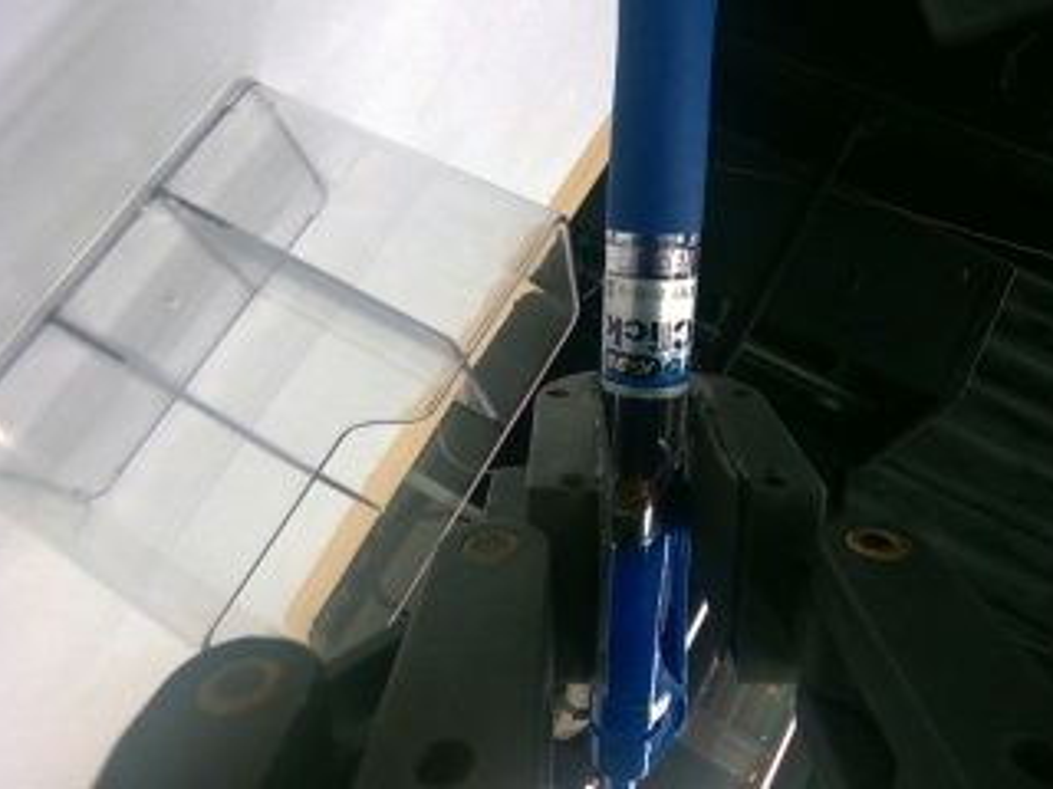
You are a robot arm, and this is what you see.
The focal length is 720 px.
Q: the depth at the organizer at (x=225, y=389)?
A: Roughly 6.5 inches.
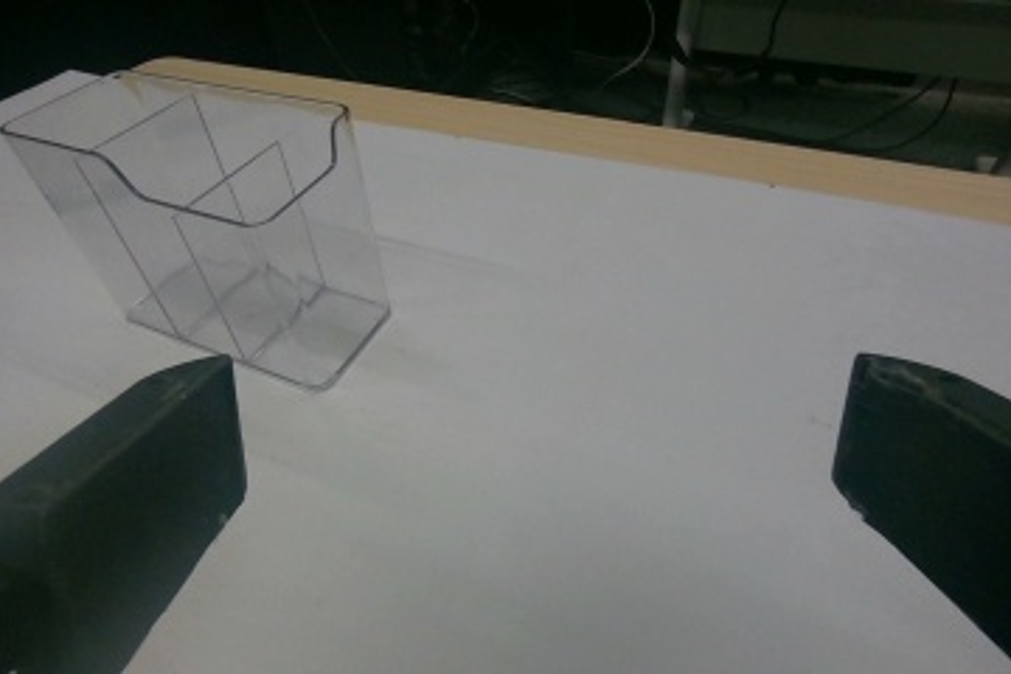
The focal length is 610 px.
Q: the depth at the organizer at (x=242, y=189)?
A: Roughly 9.4 inches.
